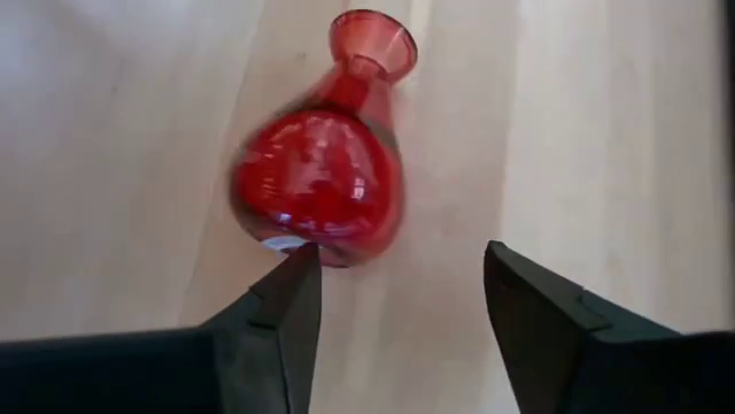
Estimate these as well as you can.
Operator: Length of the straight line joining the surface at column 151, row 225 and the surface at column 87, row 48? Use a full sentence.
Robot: The distance of the surface at column 151, row 225 from the surface at column 87, row 48 is about 12.3 centimeters.
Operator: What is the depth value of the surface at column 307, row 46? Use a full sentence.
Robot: Relative to the camera, the surface at column 307, row 46 sits at a depth of 20.7 centimeters.
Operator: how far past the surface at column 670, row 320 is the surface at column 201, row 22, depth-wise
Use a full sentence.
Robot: The range offset of the surface at column 201, row 22 beyond the surface at column 670, row 320 is 6.4 centimeters.
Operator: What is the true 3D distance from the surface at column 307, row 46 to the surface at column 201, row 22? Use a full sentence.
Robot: In the real scene, the surface at column 307, row 46 and the surface at column 201, row 22 are separated by 7.3 centimeters, point to point.
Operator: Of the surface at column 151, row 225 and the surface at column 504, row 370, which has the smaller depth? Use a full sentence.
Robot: Looking at the surface at column 151, row 225 and the surface at column 504, row 370, what sits nearer the lens is the surface at column 504, row 370.
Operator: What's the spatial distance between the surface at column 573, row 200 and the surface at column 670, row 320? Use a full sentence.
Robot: The straight-line distance between the surface at column 573, row 200 and the surface at column 670, row 320 is 6.3 centimeters.
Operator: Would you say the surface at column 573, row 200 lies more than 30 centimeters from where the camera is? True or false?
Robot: False
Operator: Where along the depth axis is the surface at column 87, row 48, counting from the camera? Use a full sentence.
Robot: The camera sees the surface at column 87, row 48 at a depth of 22.5 centimeters.
